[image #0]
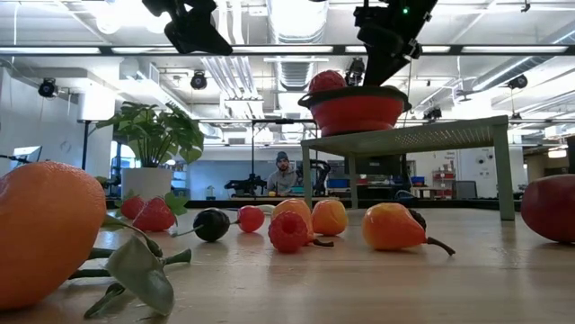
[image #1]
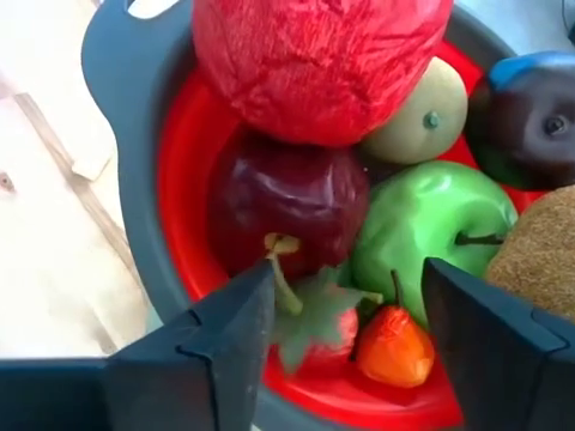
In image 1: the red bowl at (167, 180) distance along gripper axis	3 centimetres
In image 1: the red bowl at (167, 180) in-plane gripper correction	Left: 6 centimetres and up: 2 centimetres
